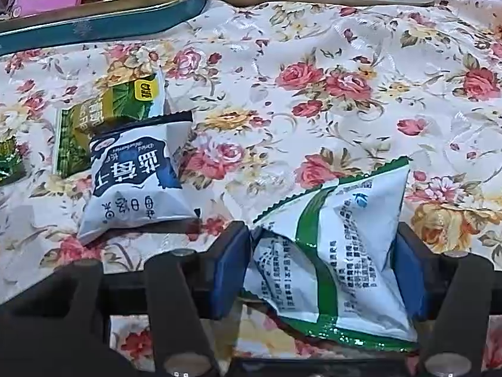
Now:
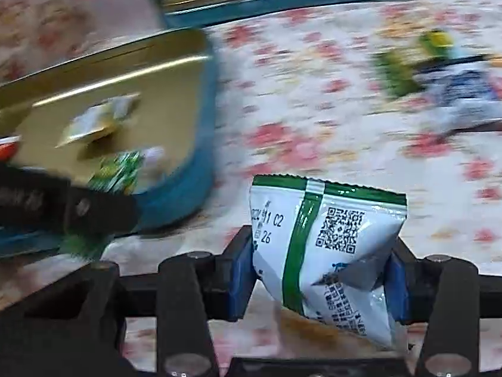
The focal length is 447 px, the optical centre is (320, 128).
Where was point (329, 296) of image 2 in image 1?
moved
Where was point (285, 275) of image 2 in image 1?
moved
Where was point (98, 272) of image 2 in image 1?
on the gripper
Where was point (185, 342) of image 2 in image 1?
on the gripper
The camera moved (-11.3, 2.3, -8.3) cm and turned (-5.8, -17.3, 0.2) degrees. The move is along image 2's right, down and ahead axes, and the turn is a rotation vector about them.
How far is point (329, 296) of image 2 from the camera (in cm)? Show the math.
In image 1: it moved, so can't triangulate
Depth by eye ≈ 11.5 cm
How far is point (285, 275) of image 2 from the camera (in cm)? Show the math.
In image 1: it moved, so can't triangulate
Depth by eye ≈ 12.0 cm
